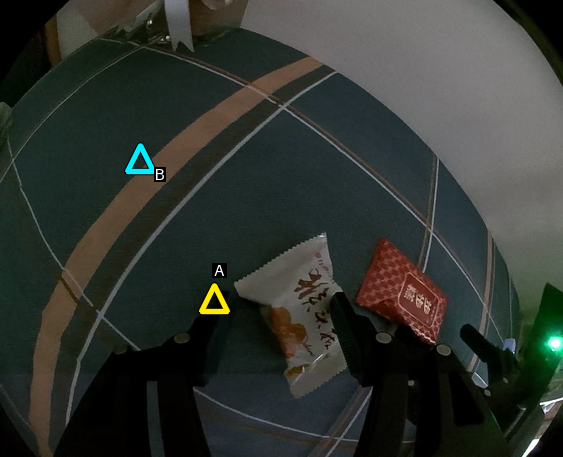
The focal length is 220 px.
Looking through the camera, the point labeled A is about 12 cm away.
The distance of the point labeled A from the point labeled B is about 12 cm.
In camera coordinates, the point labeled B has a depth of 13 cm.
